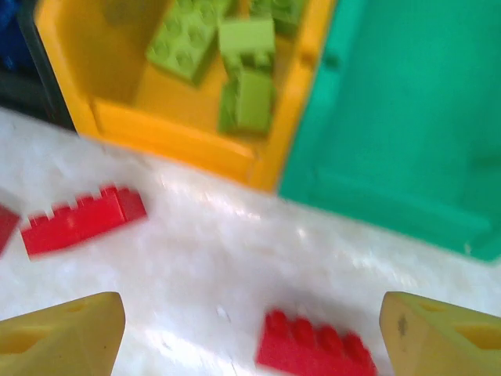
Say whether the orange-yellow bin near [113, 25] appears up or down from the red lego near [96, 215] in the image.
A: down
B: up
B

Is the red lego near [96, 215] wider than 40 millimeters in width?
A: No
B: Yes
A

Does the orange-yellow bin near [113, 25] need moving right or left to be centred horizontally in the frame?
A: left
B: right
B

